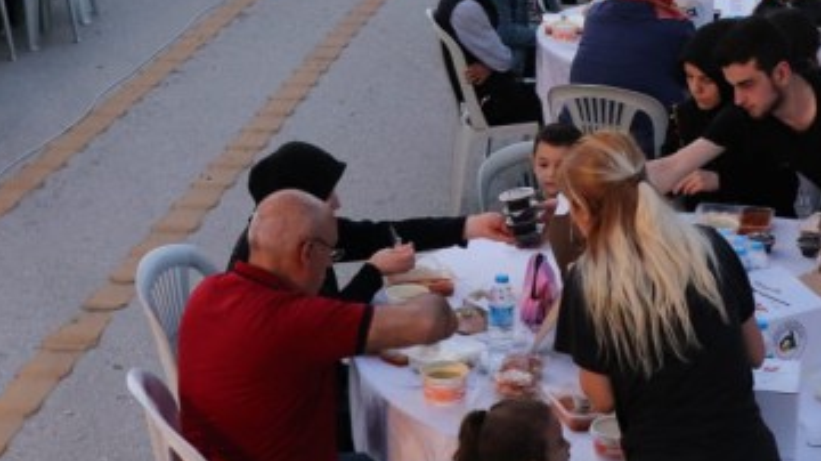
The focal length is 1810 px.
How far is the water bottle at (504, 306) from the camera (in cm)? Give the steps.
Edge pixels: (503, 273), (501, 333)
Real span ≈ 17.2 cm
Span in the image = sqrt((503 - 501)^2 + (333 - 273)^2) = 60 px
Distance from the camera = focal length * real span / span in the image = 1810 * 17.2 / 60 = 518.9 cm
